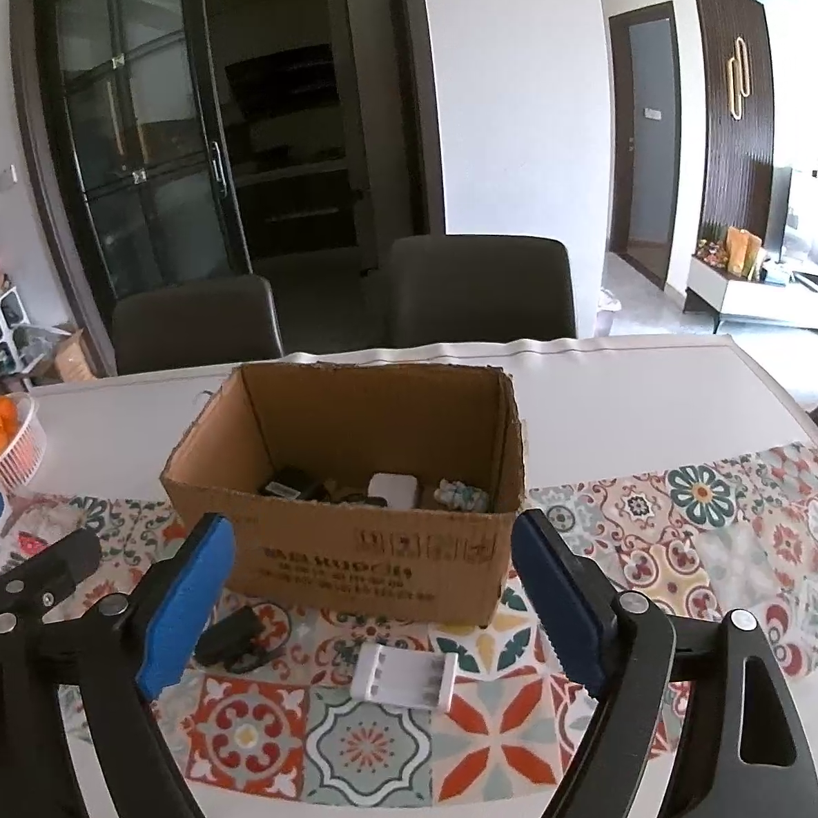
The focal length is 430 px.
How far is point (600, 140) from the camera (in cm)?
108.9
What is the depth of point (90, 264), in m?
1.488
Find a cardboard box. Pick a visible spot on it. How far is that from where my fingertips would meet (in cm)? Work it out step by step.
Where the fingertips would meet: at (374, 520), depth ≈ 12.9 cm
Cardboard box: at (427, 421), depth ≈ 36.6 cm
Forward = object depth - fingertip depth = 36.6 - 12.9 = 23.7 cm
Right of the fingertips ≈ 4.8 cm
Down from the fingertips ≈ -2.1 cm
Total distance = √(forward² + right² + down²) = √(23.7² + 4.8² + (-2.1)²) = 24.3 cm
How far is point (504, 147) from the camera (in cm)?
114.5
